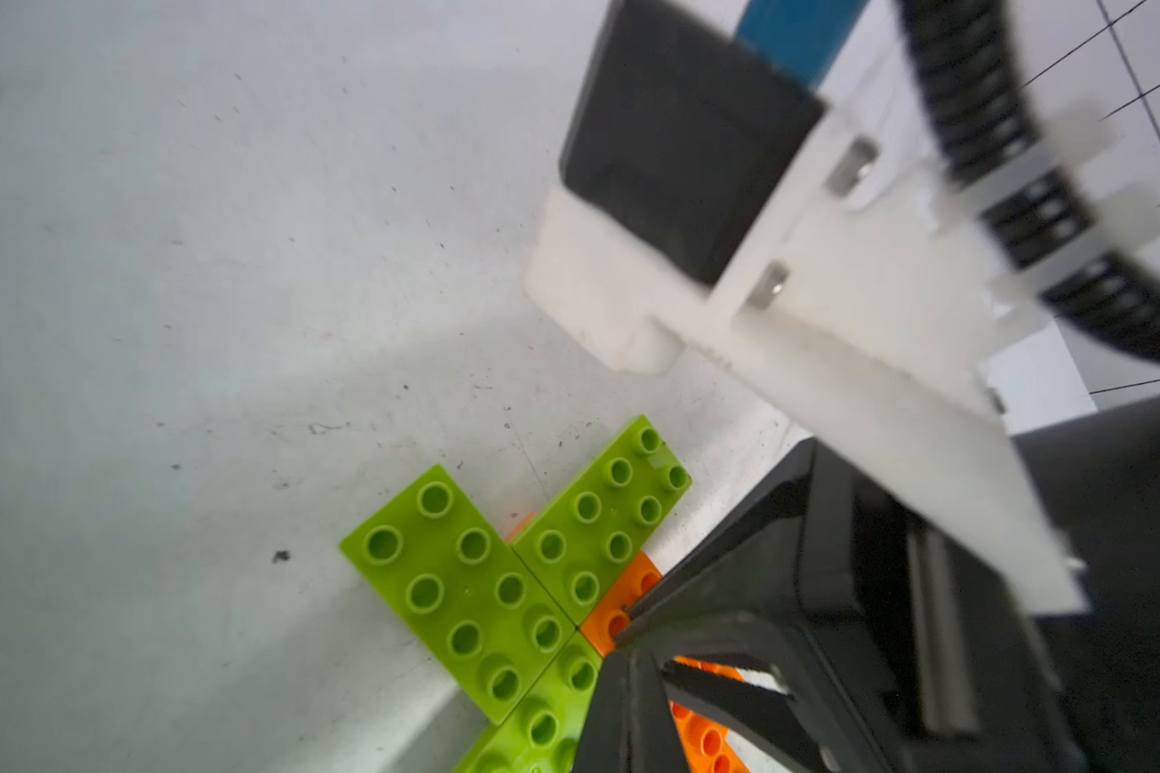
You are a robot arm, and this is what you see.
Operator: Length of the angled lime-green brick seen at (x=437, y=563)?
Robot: 6.0cm
